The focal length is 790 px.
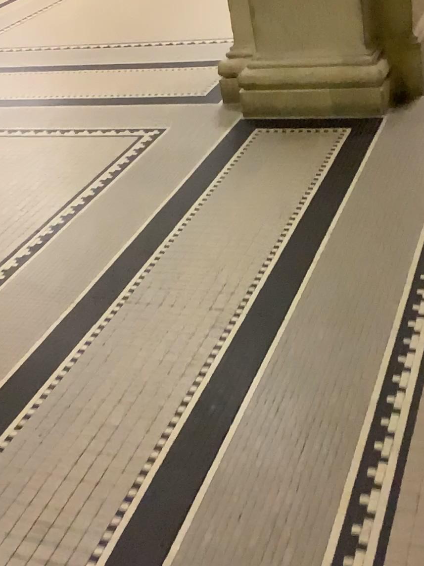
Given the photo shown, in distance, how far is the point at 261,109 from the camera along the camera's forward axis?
3691mm

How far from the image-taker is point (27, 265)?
9.45ft

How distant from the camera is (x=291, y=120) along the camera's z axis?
3.62m

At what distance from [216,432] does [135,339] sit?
499 millimetres

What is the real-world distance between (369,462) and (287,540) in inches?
10.7

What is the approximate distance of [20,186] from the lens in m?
3.51

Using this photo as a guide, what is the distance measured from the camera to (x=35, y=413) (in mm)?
2162

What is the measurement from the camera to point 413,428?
185 cm

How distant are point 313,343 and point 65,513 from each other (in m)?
0.79

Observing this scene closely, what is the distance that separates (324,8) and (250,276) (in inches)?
60.3

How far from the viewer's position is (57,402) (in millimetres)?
2182

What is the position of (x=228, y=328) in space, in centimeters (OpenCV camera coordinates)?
(5, 13, 231)

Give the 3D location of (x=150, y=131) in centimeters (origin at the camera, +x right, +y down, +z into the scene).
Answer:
(-30, -74, 381)

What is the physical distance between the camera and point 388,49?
3540mm

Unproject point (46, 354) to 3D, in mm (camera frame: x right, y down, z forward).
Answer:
(-488, 209, 2378)

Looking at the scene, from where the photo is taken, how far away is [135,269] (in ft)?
8.87

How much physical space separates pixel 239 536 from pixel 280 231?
4.24 ft
